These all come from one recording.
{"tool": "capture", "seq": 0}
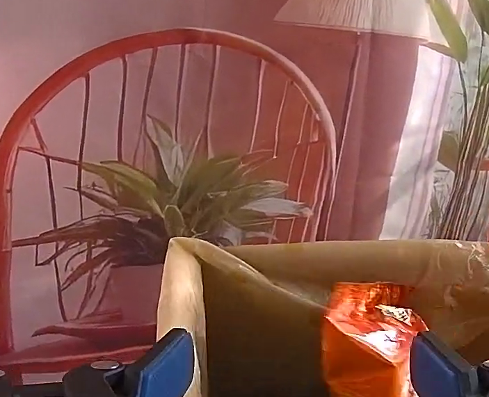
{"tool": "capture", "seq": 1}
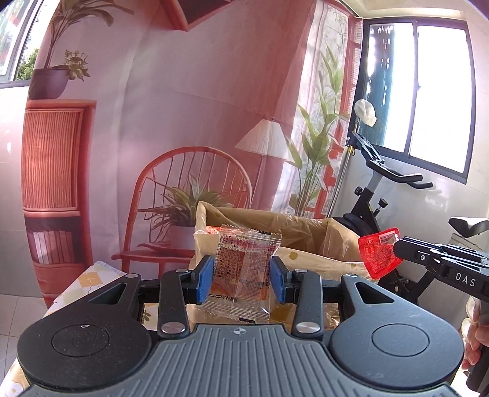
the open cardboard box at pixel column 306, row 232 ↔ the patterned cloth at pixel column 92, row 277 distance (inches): 19.9
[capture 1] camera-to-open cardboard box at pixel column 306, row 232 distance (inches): 19.1
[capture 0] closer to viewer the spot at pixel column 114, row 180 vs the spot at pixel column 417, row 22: spot at pixel column 114, row 180
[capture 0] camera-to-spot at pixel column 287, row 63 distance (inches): 21.5
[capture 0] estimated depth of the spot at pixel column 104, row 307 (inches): 22.1
